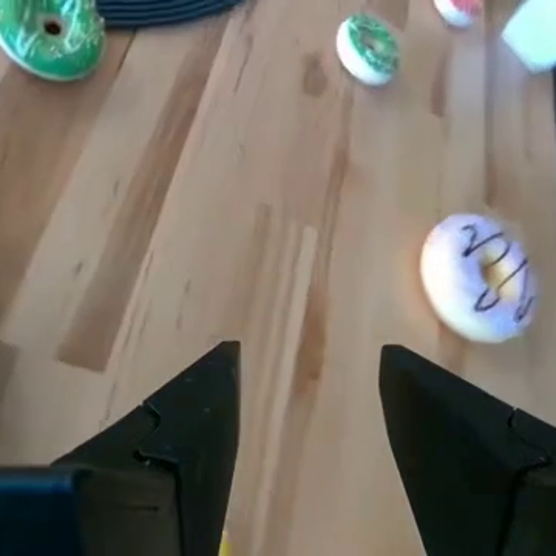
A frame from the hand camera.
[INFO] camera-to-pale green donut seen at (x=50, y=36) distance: 22.7cm.
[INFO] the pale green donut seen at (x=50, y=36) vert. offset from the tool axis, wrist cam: Up: 8.4cm.
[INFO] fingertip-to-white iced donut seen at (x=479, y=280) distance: 22.3cm.
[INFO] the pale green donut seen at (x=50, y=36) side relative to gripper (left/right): Left.
